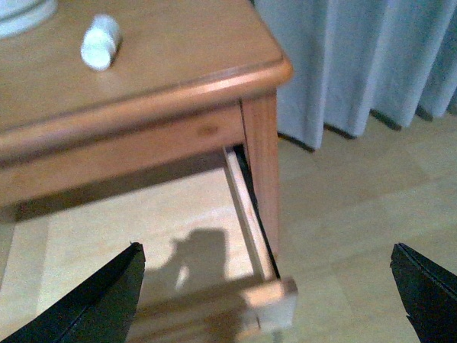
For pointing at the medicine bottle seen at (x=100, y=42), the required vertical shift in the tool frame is up.
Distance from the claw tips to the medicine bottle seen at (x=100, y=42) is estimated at 29.4 cm.
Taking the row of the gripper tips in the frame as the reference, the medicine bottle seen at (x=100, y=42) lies above it.
